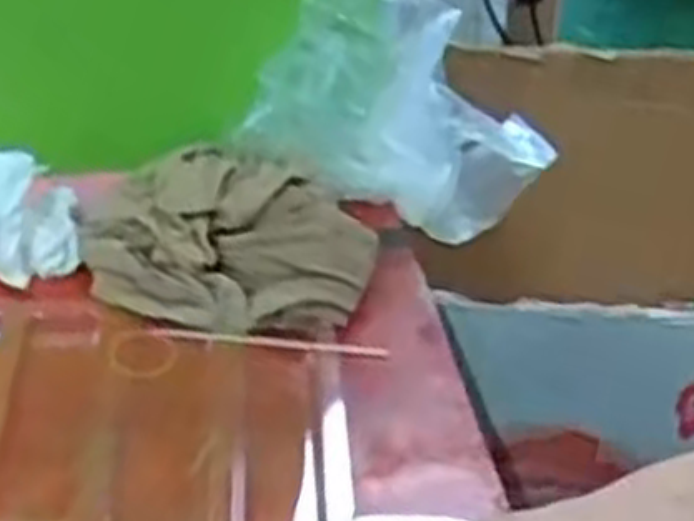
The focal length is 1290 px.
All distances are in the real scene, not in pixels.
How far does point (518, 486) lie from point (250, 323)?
28.5 centimetres

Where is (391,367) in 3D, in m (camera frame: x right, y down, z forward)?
(0.018, 0.043, 0.517)

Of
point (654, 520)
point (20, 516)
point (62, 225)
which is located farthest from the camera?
point (62, 225)

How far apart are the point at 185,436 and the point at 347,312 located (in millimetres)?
94

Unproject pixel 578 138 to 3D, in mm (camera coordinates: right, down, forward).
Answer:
(195, -102, 1085)

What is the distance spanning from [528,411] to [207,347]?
264mm

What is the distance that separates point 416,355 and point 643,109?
57.2cm

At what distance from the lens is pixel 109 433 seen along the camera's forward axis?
18.75 inches

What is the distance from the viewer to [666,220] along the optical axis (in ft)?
3.886

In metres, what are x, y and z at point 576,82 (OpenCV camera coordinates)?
(0.178, -0.138, 1.003)

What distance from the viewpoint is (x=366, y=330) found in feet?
1.744

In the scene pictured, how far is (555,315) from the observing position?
2.199 feet

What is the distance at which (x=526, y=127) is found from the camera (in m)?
0.644

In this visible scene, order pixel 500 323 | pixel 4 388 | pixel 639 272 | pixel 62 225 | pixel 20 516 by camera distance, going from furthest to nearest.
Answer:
pixel 639 272, pixel 500 323, pixel 62 225, pixel 4 388, pixel 20 516

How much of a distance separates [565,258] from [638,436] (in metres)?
0.528

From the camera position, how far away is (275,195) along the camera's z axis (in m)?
0.553

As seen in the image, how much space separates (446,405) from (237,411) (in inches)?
3.18

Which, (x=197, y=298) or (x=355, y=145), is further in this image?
(x=355, y=145)

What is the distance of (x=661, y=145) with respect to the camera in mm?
1080

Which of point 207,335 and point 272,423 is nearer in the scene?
point 272,423

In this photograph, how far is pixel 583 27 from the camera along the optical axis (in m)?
2.312

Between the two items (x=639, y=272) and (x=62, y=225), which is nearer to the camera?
(x=62, y=225)

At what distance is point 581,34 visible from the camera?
2.353 metres
